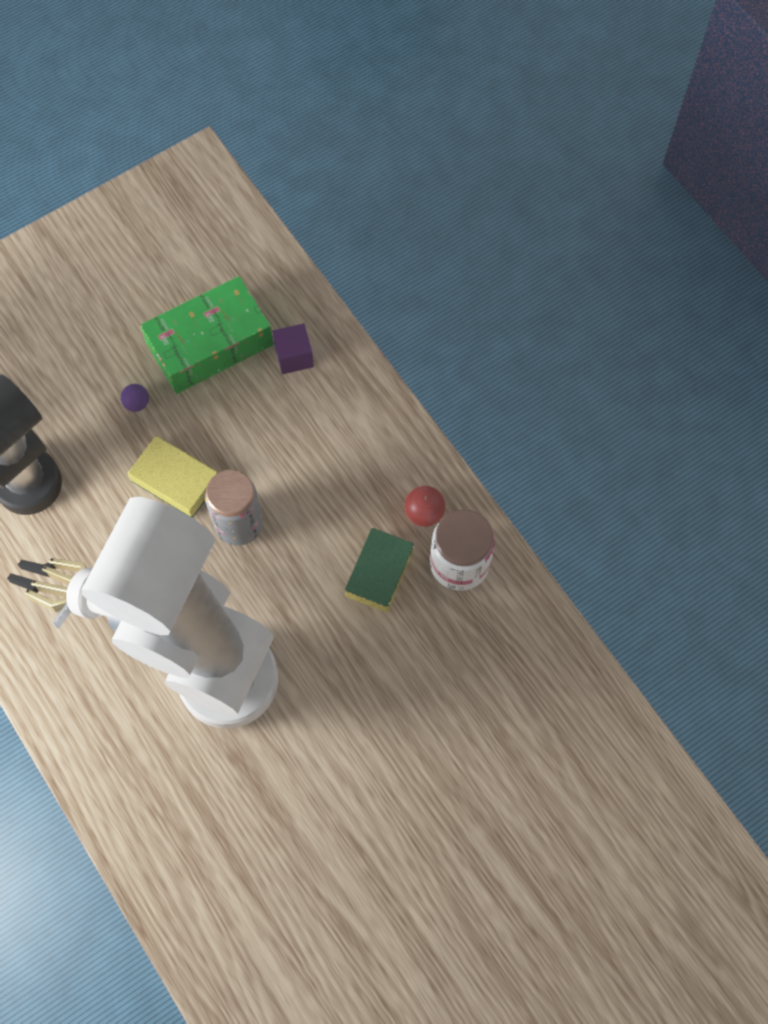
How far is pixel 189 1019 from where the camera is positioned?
1717mm

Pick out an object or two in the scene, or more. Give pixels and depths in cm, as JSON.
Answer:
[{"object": "ball", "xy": [134, 397], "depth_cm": 198.9}]

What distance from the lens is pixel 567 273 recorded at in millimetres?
3033

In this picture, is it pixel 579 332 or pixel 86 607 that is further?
pixel 579 332

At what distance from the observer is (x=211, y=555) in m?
1.943

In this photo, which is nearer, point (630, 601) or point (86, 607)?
point (86, 607)

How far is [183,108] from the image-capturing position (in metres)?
3.195

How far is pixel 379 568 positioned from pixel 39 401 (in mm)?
589

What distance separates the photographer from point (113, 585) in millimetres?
1403

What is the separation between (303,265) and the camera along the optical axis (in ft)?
6.949

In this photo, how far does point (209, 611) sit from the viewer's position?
1566 millimetres

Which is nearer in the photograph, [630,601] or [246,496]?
[246,496]

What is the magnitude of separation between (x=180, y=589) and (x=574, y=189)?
78.33 inches

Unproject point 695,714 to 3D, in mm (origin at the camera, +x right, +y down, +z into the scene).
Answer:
(623, 405, 2670)

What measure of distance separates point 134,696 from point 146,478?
319 millimetres

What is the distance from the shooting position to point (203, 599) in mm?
1539

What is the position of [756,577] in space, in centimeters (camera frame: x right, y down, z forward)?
(77.4, 13.6, 277.3)

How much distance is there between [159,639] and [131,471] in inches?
17.31
